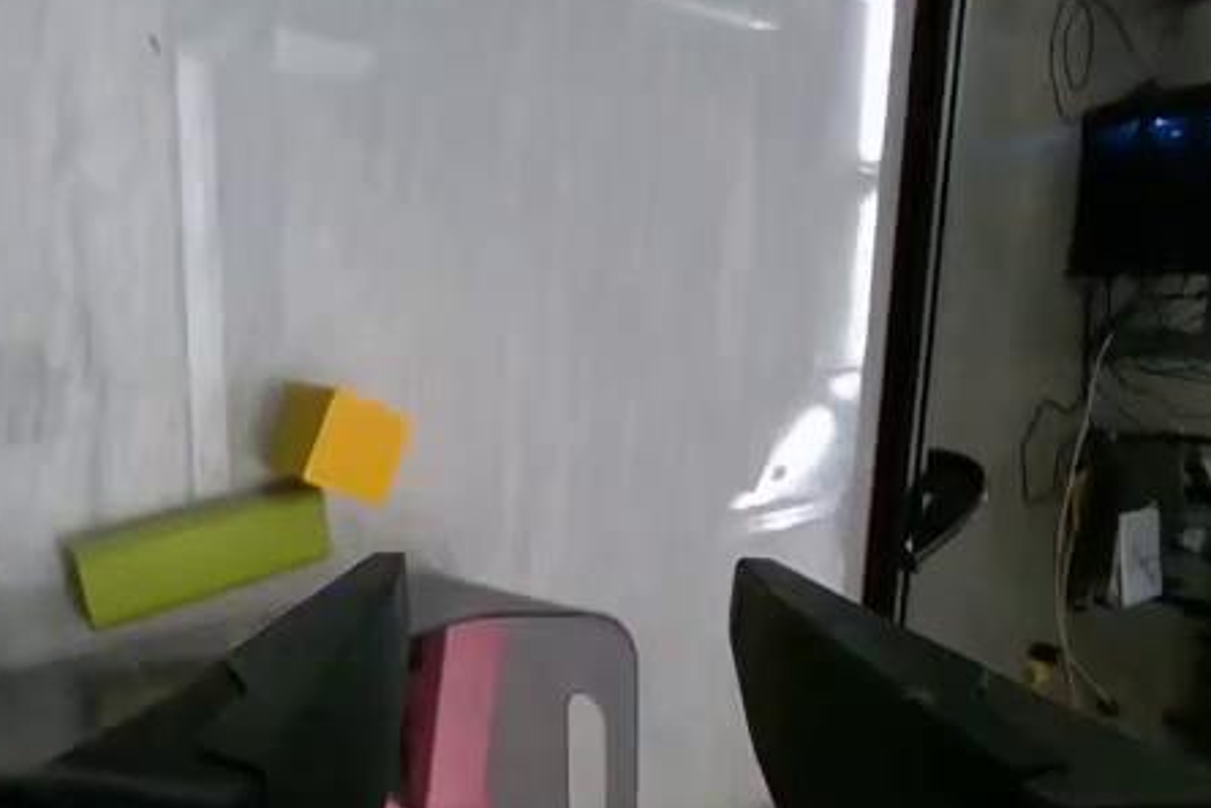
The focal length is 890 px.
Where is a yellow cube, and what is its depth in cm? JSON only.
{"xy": [344, 436], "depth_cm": 27.3}
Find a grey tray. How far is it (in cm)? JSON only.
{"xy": [542, 678], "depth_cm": 36.8}
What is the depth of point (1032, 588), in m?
2.71
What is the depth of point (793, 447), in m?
0.46
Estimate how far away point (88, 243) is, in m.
0.25
